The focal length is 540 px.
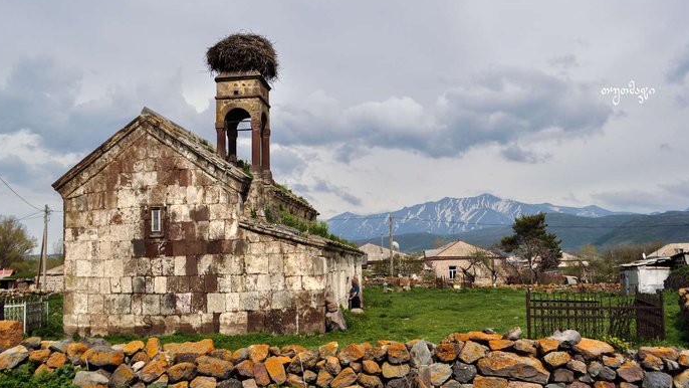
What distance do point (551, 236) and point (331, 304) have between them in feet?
185

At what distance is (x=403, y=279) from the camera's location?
40136mm

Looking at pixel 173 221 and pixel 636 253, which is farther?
pixel 636 253

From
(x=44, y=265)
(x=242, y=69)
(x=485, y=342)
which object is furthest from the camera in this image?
(x=44, y=265)

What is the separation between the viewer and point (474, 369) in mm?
8996

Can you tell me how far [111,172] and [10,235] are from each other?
57.2 metres

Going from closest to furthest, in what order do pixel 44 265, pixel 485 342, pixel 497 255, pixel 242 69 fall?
pixel 485 342
pixel 242 69
pixel 44 265
pixel 497 255

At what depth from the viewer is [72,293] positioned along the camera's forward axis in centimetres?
1435

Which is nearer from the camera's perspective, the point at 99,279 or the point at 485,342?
the point at 485,342

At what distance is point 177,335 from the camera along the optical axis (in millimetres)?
13437

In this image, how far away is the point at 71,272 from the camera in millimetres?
14364

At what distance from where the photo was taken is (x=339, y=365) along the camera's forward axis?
931 centimetres

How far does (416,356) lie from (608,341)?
3.96m

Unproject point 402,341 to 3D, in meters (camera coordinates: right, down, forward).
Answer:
(1.31, 3.35, 12.37)

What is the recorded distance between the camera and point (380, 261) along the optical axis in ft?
218

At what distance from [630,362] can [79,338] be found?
1266 centimetres

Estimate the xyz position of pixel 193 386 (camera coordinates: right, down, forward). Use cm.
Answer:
(-258, 328, 929)

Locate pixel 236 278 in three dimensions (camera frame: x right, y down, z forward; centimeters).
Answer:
(-264, 207, 1329)

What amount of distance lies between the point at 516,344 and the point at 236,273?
696 centimetres

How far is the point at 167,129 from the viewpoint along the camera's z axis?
14.0 meters

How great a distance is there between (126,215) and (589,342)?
11.2 metres

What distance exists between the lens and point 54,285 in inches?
1835

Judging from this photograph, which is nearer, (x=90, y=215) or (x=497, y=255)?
(x=90, y=215)
